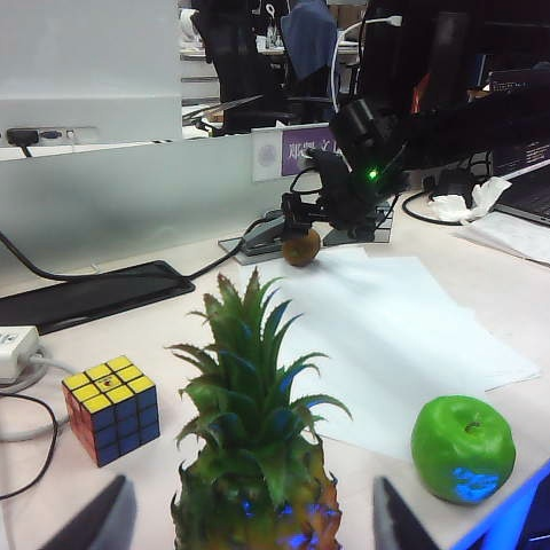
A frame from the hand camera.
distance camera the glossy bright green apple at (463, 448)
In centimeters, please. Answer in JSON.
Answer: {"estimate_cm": 39.5}
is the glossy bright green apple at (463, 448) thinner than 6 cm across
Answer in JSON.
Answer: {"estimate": false}
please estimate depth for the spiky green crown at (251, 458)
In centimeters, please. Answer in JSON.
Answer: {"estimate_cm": 26.4}
